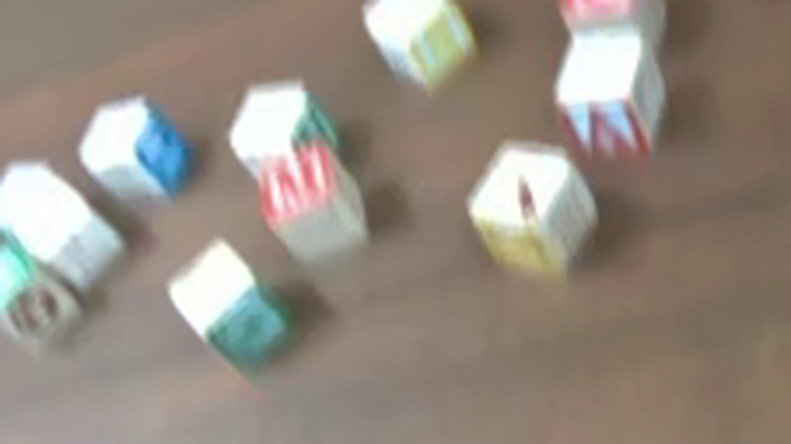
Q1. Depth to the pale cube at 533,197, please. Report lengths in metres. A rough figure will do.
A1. 0.40

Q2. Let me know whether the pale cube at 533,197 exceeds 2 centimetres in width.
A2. yes

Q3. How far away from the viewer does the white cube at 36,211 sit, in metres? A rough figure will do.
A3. 0.51

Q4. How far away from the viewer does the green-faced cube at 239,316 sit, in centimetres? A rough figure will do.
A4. 43

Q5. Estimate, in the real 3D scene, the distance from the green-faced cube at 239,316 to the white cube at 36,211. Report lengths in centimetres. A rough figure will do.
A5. 15

